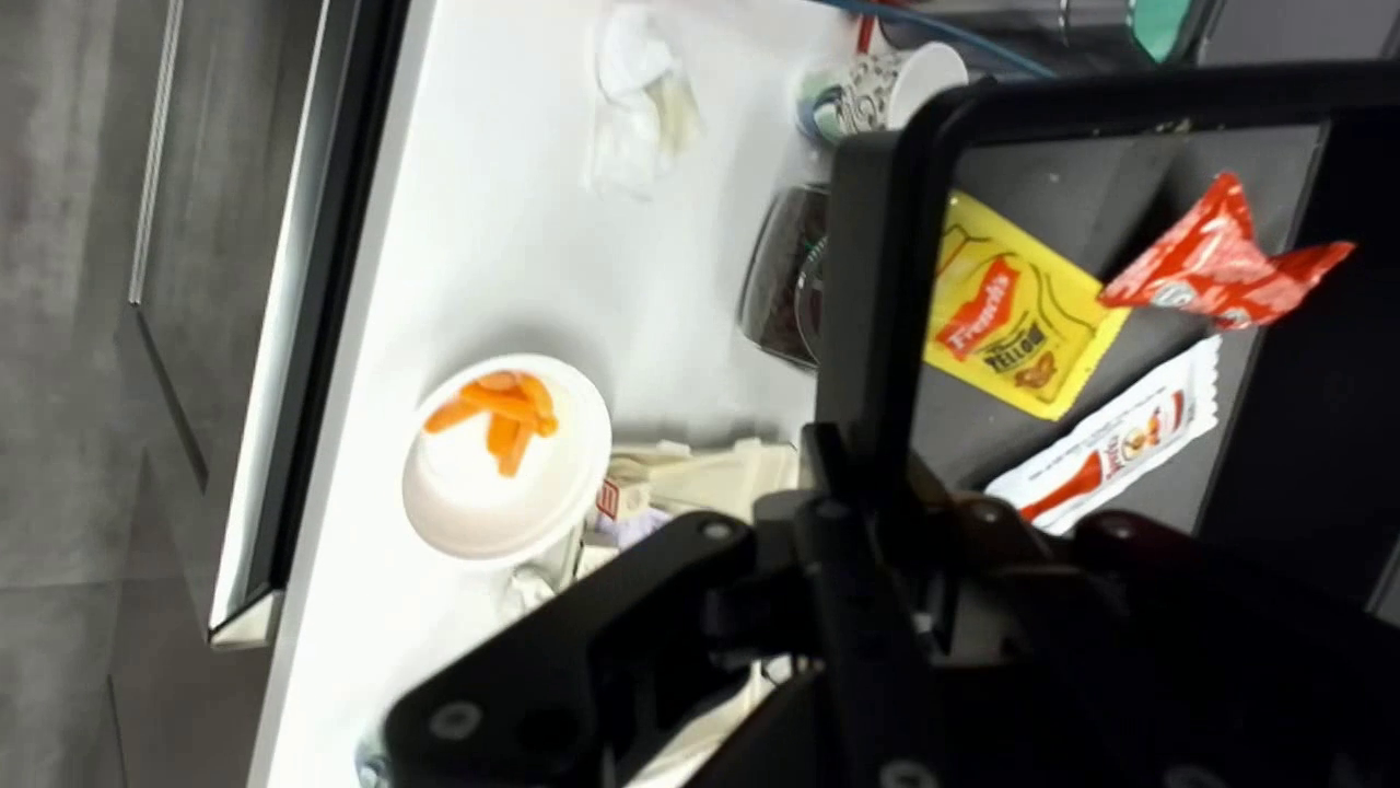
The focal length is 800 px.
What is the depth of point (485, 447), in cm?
50.6
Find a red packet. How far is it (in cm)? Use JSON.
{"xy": [1203, 271], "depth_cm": 21.0}
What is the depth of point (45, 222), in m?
1.073
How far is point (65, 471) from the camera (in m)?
1.186
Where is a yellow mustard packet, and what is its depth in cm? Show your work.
Location: (1023, 329)
Endpoints: (960, 379), (1046, 247)
Size in the image = √((1046 - 960)² + (379 - 247)²) = 158 px
Actual size ≈ 3.8 cm
Distance = focal length · actual size / size in the image = 800 · 3.8 / 158 = 19.2 cm
